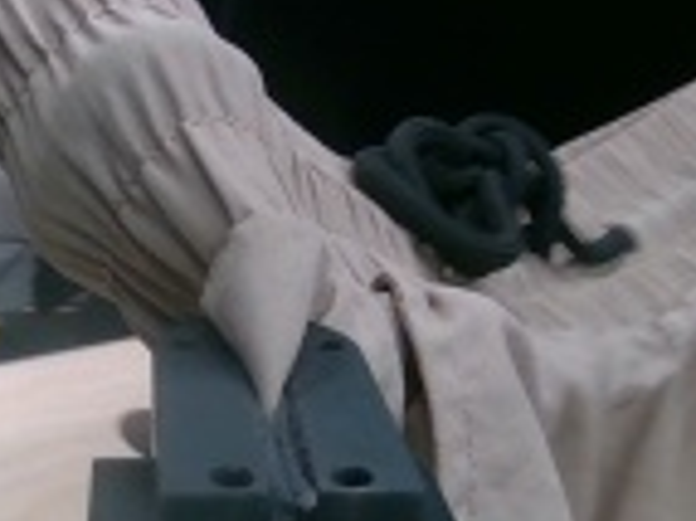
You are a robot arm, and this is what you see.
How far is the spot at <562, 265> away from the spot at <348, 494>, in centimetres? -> 18.8 centimetres
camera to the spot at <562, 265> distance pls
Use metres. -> 0.258 metres
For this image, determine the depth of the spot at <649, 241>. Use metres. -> 0.286 metres
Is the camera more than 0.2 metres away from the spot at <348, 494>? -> no
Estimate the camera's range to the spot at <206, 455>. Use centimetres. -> 8.0 centimetres
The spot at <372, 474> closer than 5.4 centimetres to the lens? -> no
